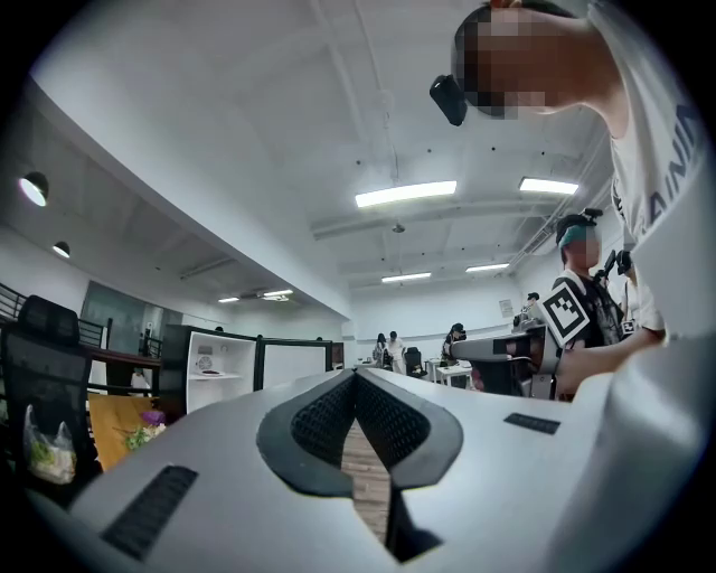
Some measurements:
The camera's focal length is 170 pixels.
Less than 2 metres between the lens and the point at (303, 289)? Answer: no
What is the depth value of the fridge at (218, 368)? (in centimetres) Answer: Roughly 75.7 centimetres.
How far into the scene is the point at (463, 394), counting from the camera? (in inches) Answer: 2.5 inches.
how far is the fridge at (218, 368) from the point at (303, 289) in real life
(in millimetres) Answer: About 2180 millimetres, straight-line.
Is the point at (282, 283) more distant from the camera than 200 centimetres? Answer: yes
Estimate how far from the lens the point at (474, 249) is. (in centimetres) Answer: Somewhere near 399.0 centimetres.
